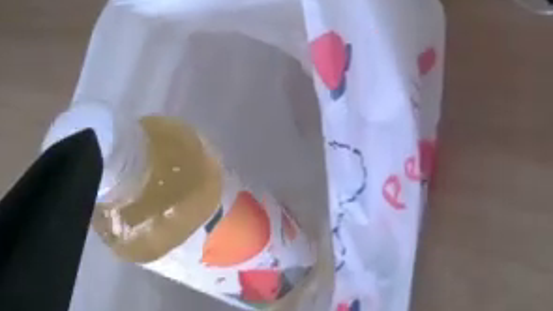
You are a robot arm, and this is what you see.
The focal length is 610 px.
1. Is it point 79,199 or the bag at pixel 347,87 that's closer to the camera?
a: the bag at pixel 347,87
b: point 79,199
b
2. How far would I have to move to get from the bag at pixel 347,87 to the bottle at pixel 169,208 in a straight line?
a: 37 cm
b: 10 cm
c: 19 cm
d: 5 cm
b
3. whats closer to the camera the bottle at pixel 169,208 or point 0,47
a: point 0,47
b: the bottle at pixel 169,208
b
4. quick check: point 274,220 or point 462,45 closer to cam?
a: point 462,45
b: point 274,220
b
5. For this image, determine the depth of point 74,158.
a: 6 cm
b: 11 cm
b
6. Straight-line distance, point 79,199 to point 0,47?
a: 111 cm
b: 57 cm
c: 214 cm
b
